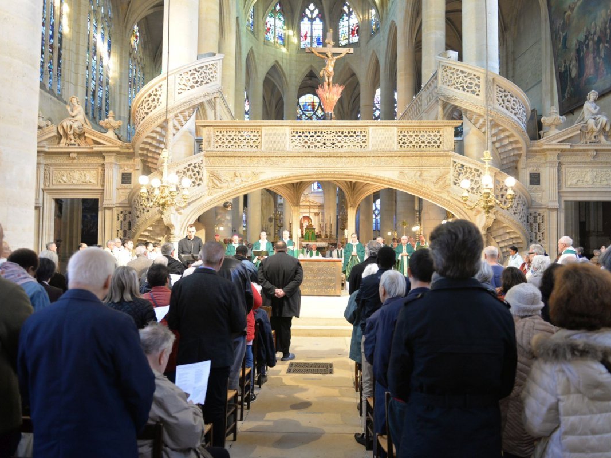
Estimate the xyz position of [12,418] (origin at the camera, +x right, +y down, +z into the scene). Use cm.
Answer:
(-126, 82, 213)

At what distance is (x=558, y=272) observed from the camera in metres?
2.04

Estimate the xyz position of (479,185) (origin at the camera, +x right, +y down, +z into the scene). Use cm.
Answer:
(421, -105, 1187)

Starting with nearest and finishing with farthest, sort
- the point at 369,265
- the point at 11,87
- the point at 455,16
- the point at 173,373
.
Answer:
the point at 173,373 < the point at 369,265 < the point at 11,87 < the point at 455,16

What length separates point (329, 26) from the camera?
30.7 metres

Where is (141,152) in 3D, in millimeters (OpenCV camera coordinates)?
(-4378, -2039, 13162)

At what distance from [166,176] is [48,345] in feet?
30.8

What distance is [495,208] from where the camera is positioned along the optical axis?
11487 millimetres

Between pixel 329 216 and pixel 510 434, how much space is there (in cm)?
2825

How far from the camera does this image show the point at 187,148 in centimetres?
1336

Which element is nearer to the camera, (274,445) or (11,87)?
(274,445)

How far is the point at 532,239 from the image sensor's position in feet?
41.1

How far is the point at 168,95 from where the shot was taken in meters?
12.0

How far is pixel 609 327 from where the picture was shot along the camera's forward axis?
1.92m

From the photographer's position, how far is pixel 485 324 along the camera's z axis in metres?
1.85

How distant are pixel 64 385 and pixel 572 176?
1390 cm

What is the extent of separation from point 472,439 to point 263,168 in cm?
1122

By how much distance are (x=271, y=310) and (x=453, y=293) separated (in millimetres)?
5036

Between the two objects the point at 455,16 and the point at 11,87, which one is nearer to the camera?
the point at 11,87

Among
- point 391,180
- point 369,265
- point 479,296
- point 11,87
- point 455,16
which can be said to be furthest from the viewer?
point 455,16

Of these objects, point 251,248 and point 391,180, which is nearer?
point 391,180

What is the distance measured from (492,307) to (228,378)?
2.47 meters

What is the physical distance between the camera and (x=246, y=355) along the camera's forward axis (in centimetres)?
508
